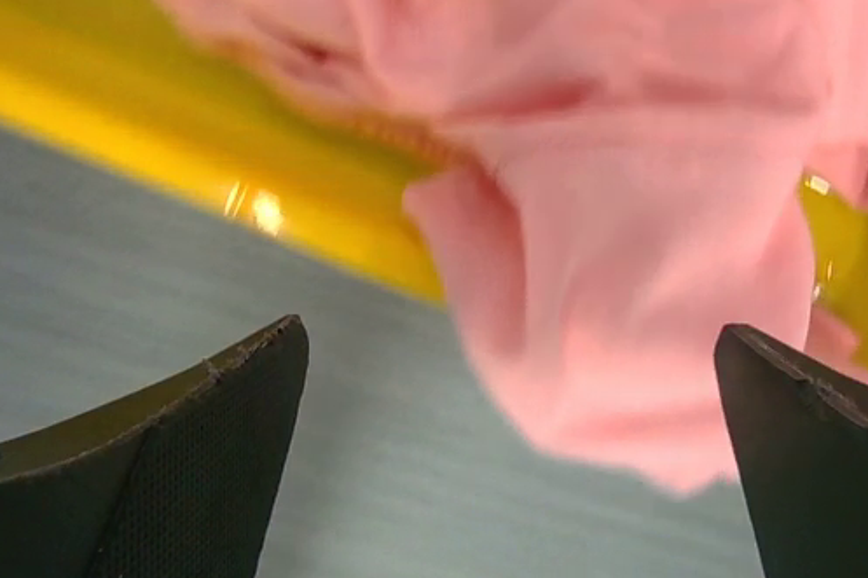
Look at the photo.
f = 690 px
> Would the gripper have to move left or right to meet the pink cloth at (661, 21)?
right
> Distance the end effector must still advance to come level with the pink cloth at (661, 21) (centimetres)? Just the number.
8.2
